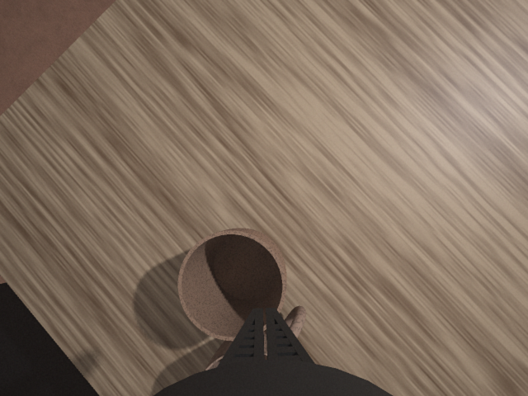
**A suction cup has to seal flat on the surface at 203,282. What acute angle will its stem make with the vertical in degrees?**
86

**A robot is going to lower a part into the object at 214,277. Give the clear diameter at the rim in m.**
0.081

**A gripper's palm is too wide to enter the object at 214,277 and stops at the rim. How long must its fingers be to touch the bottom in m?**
0.087

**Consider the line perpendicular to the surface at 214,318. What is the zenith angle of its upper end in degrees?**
89

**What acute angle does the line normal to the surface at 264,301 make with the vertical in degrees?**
83

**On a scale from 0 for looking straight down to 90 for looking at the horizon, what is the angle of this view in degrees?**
5

